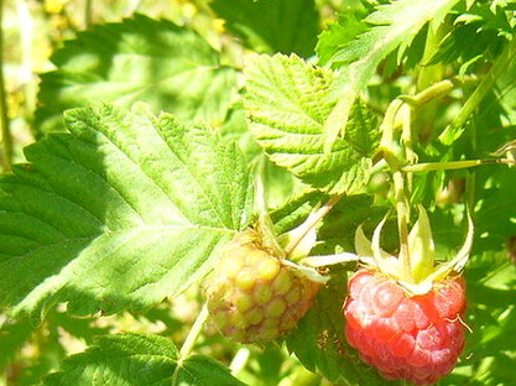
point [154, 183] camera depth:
0.295 meters.
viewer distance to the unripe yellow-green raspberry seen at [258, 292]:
0.270 meters.
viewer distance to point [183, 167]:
0.295 meters.
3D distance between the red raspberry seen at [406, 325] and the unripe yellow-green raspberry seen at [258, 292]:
0.024 meters.
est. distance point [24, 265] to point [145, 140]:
0.031 meters.
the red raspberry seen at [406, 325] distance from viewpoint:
0.265 meters.
